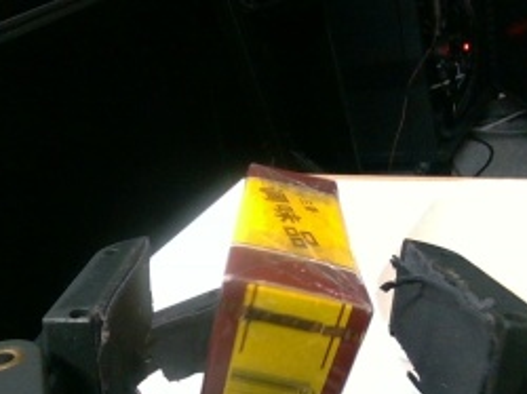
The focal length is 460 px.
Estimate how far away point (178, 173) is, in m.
1.37
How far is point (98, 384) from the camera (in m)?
0.07
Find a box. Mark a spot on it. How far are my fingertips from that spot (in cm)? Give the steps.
Where the fingertips would meet: pixel (263, 279), depth: about 11.2 cm
Box: pixel (287, 348), depth: about 7.2 cm
Ahead = object depth - fingertip depth = 7.2 - 11.2 = -4.0 cm
Right of the fingertips: about 0.1 cm
Down from the fingertips: about 0.9 cm
Total distance = sqrt(ahead^2 + right^2 + down^2) = sqrt((-4.0)^2 + 0.1^2 + 0.9^2) = 4.1 cm
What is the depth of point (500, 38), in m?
1.84
